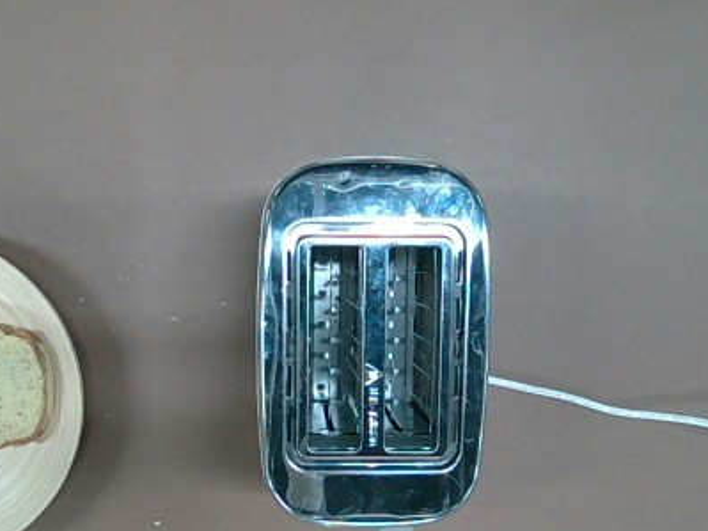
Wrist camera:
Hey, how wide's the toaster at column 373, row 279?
~0.155 m.
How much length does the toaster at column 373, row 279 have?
~0.248 m.
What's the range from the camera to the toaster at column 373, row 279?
~0.453 m.
